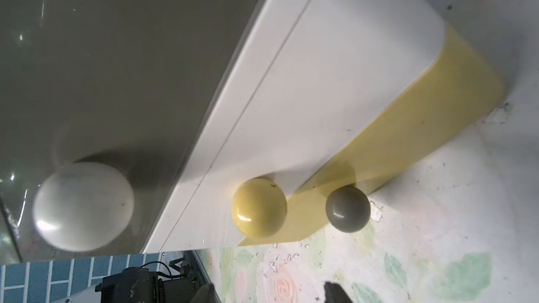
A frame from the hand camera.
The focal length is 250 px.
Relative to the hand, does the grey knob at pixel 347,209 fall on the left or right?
Right
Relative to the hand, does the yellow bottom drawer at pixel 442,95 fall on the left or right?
Right
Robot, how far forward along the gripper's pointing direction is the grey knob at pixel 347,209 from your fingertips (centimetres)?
6.3 centimetres
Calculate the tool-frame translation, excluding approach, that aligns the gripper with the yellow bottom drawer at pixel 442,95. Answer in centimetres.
Right: 7.9 centimetres; up: 5.9 centimetres
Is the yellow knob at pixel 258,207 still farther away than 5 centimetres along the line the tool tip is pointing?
No
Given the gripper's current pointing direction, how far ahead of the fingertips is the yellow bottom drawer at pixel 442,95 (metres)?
0.048 metres
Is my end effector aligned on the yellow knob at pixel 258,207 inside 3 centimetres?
Yes
